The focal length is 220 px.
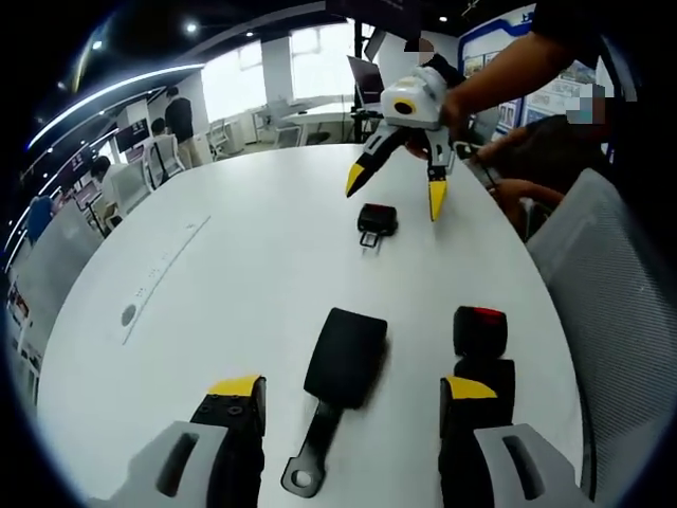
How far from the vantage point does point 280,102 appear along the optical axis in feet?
6.542

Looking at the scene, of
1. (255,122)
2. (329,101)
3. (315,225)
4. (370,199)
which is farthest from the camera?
(255,122)

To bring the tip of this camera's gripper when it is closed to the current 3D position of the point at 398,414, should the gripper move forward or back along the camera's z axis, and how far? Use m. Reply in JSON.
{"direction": "forward", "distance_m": 0.031}

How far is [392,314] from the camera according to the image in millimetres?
213

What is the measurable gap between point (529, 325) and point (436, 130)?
0.266 m

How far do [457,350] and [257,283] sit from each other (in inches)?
8.88

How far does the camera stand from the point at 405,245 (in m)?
0.283

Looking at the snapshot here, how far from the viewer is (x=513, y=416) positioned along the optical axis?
4.89 inches

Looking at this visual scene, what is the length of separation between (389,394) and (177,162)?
3.144 meters

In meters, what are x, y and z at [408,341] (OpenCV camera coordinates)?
(0.055, 0.065, 0.192)

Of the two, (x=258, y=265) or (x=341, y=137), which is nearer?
(x=258, y=265)

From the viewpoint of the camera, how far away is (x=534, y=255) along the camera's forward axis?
0.268 metres

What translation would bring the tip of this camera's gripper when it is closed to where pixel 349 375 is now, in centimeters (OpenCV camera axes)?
(-0.2, 1.7, 3.2)

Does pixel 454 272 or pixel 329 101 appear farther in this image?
pixel 329 101

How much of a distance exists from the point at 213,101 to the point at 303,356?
5.823 m

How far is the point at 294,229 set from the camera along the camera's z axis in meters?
0.321

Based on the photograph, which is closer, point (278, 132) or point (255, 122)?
point (278, 132)

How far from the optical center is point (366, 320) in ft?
0.576

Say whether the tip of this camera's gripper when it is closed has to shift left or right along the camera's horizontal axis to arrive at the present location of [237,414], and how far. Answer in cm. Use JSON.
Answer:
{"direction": "left", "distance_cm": 4.6}

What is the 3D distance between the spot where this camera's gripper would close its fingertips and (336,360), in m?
0.041

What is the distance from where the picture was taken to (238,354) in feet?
0.616

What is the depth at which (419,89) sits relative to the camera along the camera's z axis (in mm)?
186

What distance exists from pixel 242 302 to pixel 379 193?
292 mm

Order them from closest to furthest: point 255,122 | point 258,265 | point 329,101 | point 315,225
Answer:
1. point 258,265
2. point 315,225
3. point 329,101
4. point 255,122

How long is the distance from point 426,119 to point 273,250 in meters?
0.264

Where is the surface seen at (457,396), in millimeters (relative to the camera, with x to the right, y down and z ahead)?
(49, 56, 80)

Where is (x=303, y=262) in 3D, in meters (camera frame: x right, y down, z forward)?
(-0.055, -0.008, 0.270)
